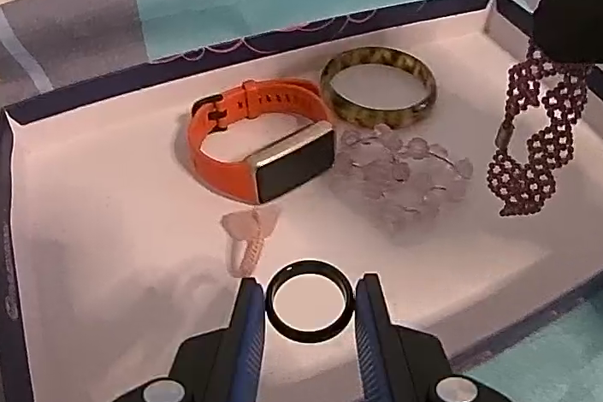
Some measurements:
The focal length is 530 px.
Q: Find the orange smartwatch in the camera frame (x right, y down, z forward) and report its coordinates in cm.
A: (-0.1, -0.2, 21.8)
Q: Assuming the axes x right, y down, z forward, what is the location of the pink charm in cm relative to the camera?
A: (-2.2, 2.8, 21.3)
